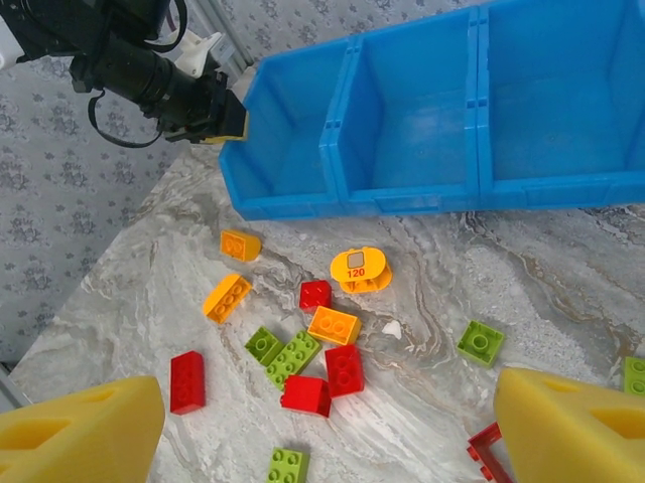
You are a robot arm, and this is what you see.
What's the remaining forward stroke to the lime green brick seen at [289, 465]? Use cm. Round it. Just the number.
17
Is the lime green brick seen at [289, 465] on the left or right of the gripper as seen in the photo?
left
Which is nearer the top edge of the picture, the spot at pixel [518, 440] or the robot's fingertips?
the robot's fingertips
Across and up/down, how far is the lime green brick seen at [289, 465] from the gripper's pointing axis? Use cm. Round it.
3 left, 27 down
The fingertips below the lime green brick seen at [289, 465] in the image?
no
